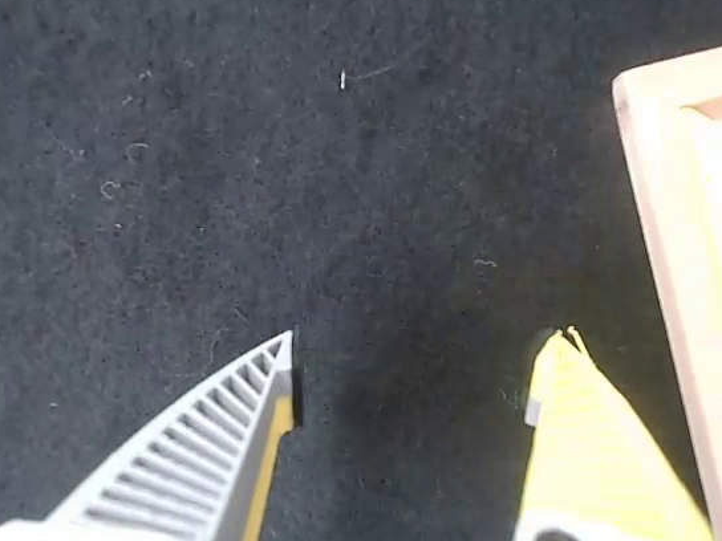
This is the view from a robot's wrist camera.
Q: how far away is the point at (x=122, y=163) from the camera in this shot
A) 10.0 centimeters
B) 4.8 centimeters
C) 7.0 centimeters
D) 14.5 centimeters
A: D
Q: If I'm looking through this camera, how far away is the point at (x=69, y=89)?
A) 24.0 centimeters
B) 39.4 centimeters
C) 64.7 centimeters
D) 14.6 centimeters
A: D
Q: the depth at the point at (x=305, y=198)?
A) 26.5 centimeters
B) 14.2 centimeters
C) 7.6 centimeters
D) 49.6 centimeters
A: B
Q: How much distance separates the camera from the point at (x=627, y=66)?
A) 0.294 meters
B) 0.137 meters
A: B
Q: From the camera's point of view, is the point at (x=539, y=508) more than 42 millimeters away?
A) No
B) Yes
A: B
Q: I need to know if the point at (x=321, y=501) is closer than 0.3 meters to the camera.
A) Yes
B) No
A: A
